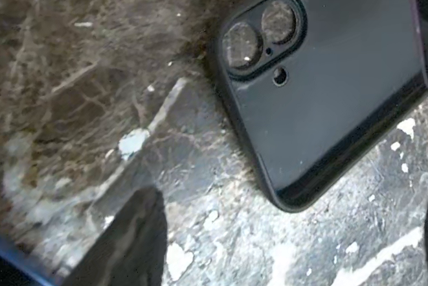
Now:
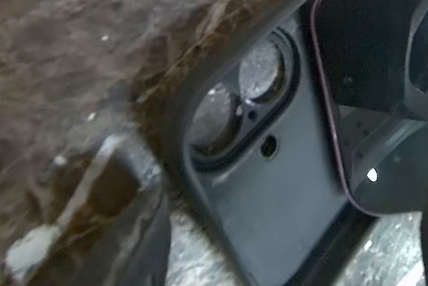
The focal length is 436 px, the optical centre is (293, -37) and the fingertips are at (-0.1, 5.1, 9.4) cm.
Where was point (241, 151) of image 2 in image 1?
[260, 73]
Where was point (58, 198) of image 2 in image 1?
[149, 112]
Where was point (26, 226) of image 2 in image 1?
[130, 126]
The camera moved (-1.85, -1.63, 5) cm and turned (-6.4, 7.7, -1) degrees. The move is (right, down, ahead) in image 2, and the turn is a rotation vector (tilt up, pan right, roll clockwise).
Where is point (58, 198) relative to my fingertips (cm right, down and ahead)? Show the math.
Match in image 1: (149, 112)
Lens distortion: small
With the camera's turn undone = (149, 112) rotated by (6.4, -7.7, 1) degrees = (84, 63)
Parallax in y = 63 - 198 = -135 px
Pixels from centre = 63 - (-37) = 100 px
Depth = (focal length · move down - pixels from centre · move ahead) / parallax = (436 · (-1.63) - 100 · 5) / (-135) = (-710.68 - 500) / (-135) = -1210.68 / (-135) = 9.0 cm
Right of the camera ≈ -4.8 cm
Down from the camera ≈ 4.5 cm
Offset = (right, down, depth) - fingertips = (-4.8, 4.5, 9.0) - (-0.1, 5.1, 9.4) = (-4.7, -0.6, -0.4) cm
Between the fingers? maybe
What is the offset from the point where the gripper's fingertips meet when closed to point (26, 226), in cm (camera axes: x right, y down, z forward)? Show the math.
Match in image 1: (130, 126)
Lens distortion: small
With the camera's turn undone = (130, 126) rotated by (6.4, -7.7, 1) degrees = (64, 77)
Parallax in y = 77 - 226 = -149 px
Pixels from centre = 77 - (-37) = 114 px
Depth = (focal length · move down - pixels from centre · move ahead) / parallax = (436 · (-1.63) - 114 · 5) / (-149) = (-710.68 - 570) / (-149) = -1280.68 / (-149) = 8.6 cm
Right of the camera ≈ -5.3 cm
Down from the camera ≈ 4.8 cm
Offset = (right, down, depth) - fingertips = (-5.3, 4.8, 8.6) - (-0.1, 5.1, 9.4) = (-5.2, -0.3, -0.8) cm
Between the fingers? no
